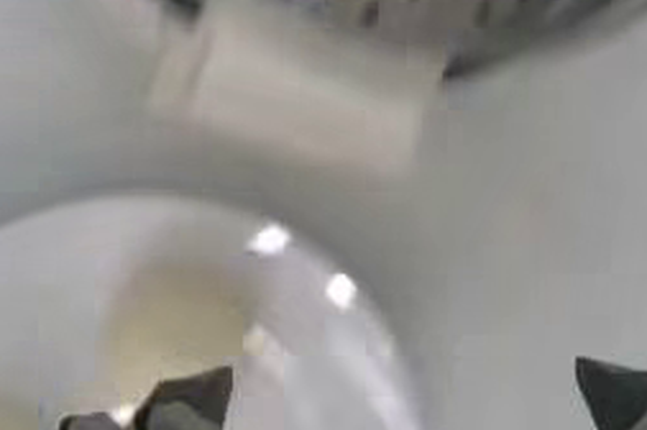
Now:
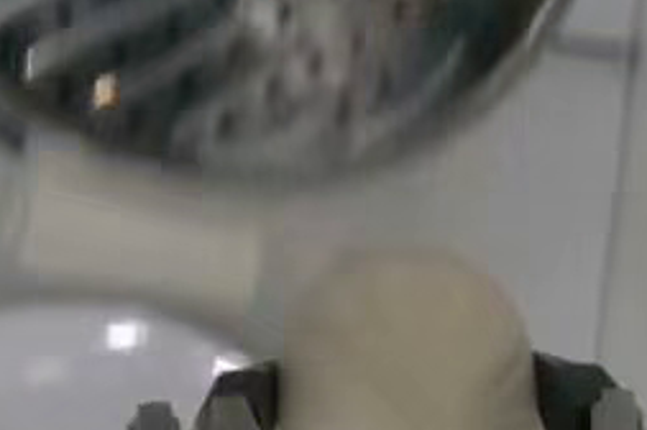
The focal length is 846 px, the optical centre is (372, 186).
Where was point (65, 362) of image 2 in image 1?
[168, 258]
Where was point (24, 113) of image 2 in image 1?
out of view
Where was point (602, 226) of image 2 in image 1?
out of view
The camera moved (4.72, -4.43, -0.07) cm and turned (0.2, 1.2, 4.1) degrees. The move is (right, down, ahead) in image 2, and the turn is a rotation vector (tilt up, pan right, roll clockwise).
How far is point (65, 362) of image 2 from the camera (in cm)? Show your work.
In image 1: (168, 258)
Lens distortion: small
With the camera's turn undone = (168, 258) rotated by (-0.2, -1.2, -4.1) degrees = (155, 276)
Shift in x = 155 - 65 = 90 px
Pixels from centre = 155 - 372 = -217 px
Depth = (focal length × move right - pixels from centre × move ahead) / shift = (846 × 4.72 - (-217) × (-0.07)) / 90 = (3993.12 - 15.19) / 90 = 3977.93 / 90 = 44.2 cm
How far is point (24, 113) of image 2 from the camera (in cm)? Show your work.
In image 1: out of view, so can't triangulate
Depth ≈ 27.6 cm
